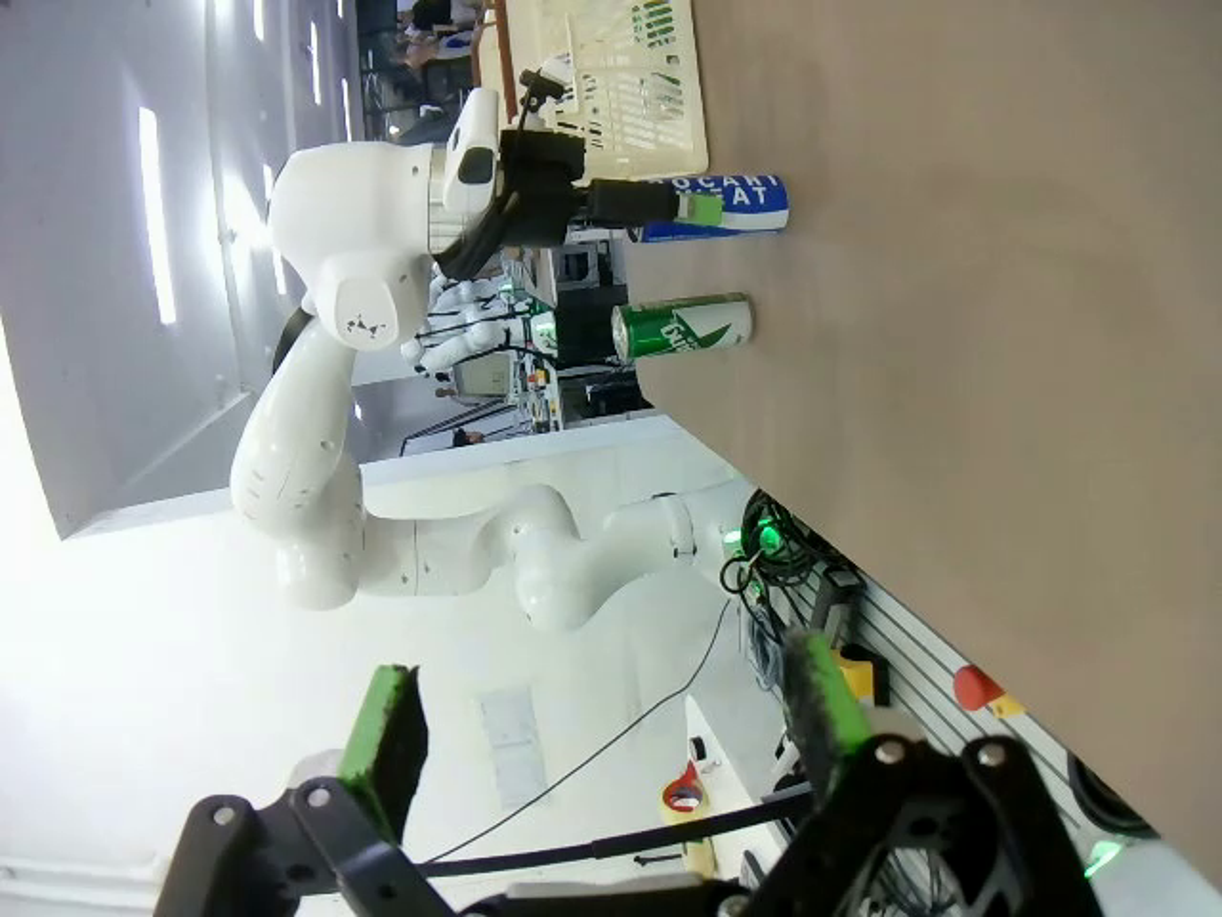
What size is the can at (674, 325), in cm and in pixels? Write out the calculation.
Physical size: about 13.5 cm
Opposite edges: (614, 334), (750, 316)
Apparent size = sqrt((750 - 614)^2 + (334 - 316)^2) = 137 px
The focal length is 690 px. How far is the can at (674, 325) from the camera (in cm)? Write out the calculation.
Distance = focal length * physical size / apparent size = 690 * 13.5 / 137 = 68.0 cm
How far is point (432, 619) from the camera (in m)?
2.025
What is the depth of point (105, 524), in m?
1.819
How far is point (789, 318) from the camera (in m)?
0.588
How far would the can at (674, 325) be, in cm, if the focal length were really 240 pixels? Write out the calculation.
Distance = focal length * physical size / apparent size = 240 * 13.5 / 137 = 23.6 cm
